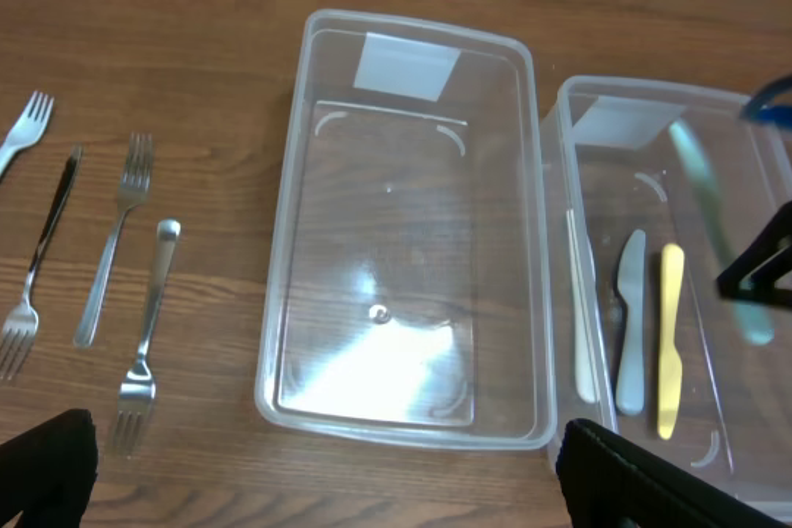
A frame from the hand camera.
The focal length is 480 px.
Fingertips to the container @ <408, 357>, what's the distance? Reply in plain English.
=> The fingertips are 0.305 m from the container @ <408, 357>.
Say whether the arm needs to shift left or right to align with the metal utensil handle @ <167, 232>. Reply in plain English.
=> I'm going with left.
how far the white fork @ <27, 131> from gripper fingers
Reply in plain English.
=> The gap is 0.441 m.
Along the gripper's pointing direction, would the metal utensil handle @ <167, 232> lie beyond a 0.6 m advance? (Y/N)
=> N
